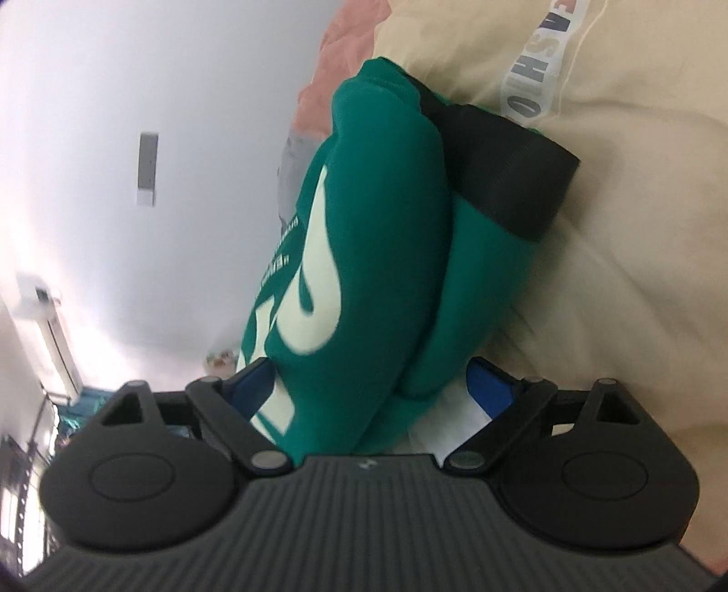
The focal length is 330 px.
larger camera distance the point at (x=414, y=47) or the point at (x=255, y=112): the point at (x=255, y=112)
the point at (x=224, y=53) vs the point at (x=337, y=56) closest: the point at (x=337, y=56)
the point at (x=185, y=272) z distance from camera: 1.63 meters
the point at (x=116, y=186) depth from viewpoint: 1.25 meters
the point at (x=255, y=112)–the point at (x=116, y=186) distance: 0.78 meters
lens-to-point at (x=175, y=323) distance: 1.78 meters
